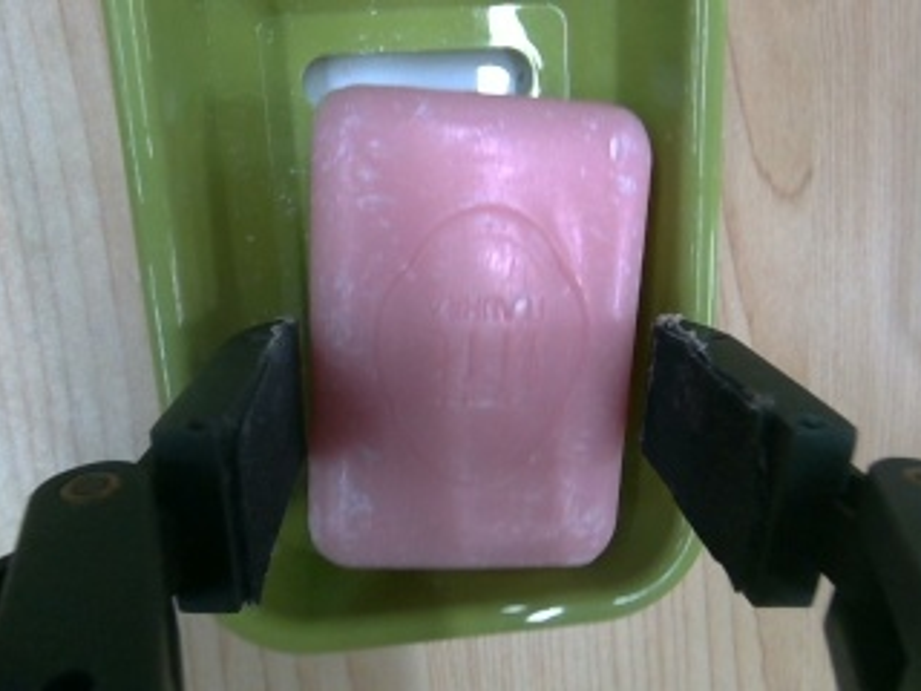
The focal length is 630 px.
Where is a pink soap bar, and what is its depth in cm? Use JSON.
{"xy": [479, 191], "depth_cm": 7.5}
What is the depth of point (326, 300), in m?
0.079
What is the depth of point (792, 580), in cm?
6.9
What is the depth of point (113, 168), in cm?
12.3
